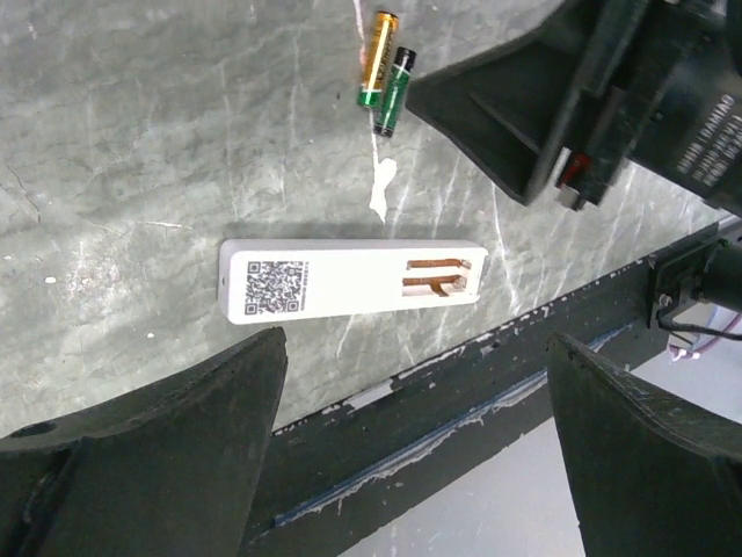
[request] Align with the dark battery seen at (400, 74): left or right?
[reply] left
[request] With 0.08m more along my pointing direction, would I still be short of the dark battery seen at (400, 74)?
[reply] Yes.
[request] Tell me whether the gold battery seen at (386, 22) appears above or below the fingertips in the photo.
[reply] Above.
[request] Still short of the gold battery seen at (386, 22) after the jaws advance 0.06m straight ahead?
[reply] Yes.
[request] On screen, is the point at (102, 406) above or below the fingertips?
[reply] Below.
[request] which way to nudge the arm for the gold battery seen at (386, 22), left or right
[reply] left
